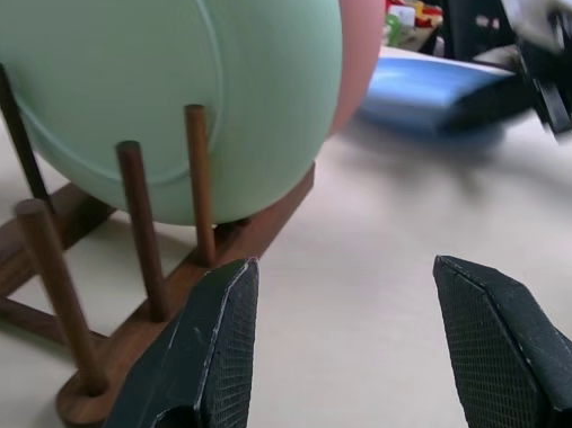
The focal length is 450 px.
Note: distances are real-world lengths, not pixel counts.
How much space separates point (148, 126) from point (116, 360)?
9.8cm

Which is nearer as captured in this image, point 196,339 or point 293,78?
point 196,339

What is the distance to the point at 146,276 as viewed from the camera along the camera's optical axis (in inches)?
6.87

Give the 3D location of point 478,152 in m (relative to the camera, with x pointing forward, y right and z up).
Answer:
(0.378, 0.166, 0.053)

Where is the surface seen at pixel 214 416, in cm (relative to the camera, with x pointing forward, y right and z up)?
(6.2, -1.0, -2.9)

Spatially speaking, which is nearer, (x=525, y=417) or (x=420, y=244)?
(x=525, y=417)

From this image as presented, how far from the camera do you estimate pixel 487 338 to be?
7.2 cm

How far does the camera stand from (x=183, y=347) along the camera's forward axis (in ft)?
0.221

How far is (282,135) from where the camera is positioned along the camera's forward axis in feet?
0.597

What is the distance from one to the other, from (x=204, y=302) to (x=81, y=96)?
0.534 ft

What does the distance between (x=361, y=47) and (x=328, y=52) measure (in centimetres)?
6.2

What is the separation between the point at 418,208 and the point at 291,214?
8.8cm

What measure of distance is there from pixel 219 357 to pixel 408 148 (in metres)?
0.338

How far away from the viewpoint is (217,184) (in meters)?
0.200

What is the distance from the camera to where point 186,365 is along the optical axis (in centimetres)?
6.4

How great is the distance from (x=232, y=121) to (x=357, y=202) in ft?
0.484

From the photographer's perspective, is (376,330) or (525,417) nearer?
(525,417)

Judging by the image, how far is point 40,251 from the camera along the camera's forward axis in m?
0.122

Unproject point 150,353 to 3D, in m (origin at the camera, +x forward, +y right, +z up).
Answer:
(0.068, -0.021, -0.021)

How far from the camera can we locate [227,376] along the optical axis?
7.0 centimetres

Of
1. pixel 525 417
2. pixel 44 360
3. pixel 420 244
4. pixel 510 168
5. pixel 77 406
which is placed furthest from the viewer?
pixel 510 168

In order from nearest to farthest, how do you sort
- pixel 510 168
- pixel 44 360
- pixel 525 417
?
pixel 525 417
pixel 44 360
pixel 510 168

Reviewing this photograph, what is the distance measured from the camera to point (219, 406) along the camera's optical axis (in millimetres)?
65
